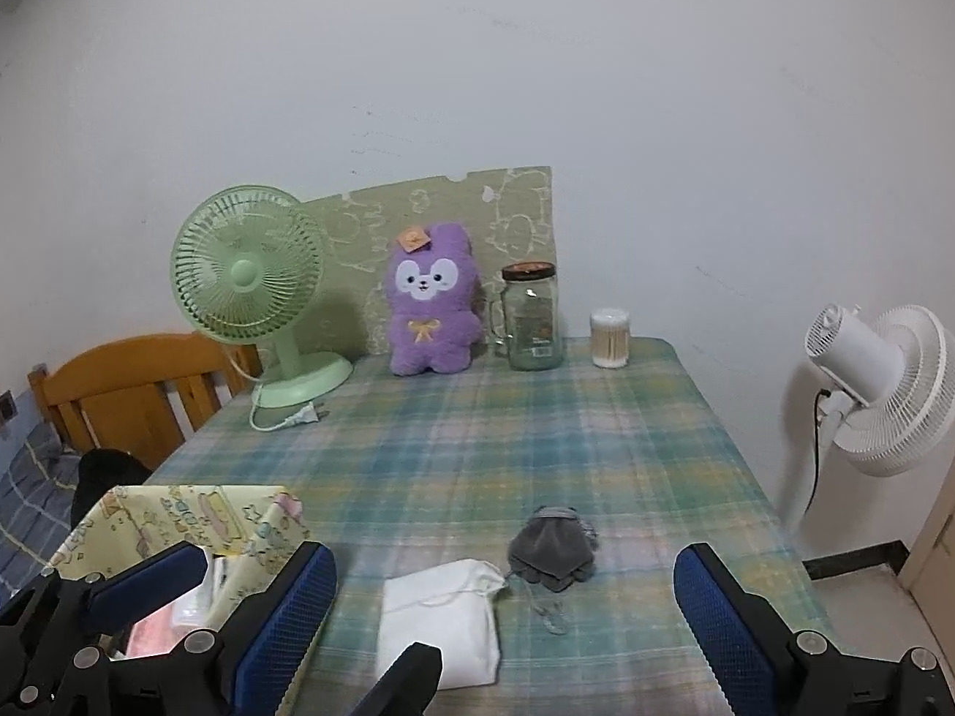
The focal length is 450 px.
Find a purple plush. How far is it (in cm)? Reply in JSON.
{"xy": [431, 300], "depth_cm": 60.3}
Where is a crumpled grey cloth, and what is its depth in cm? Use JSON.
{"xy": [552, 550], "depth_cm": 28.6}
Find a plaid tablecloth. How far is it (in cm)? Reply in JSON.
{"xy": [507, 433], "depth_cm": 48.2}
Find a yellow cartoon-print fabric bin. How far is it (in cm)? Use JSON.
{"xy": [178, 505], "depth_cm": 26.6}
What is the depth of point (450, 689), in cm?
23.2
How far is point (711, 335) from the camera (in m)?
0.692
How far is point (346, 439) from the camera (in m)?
0.503
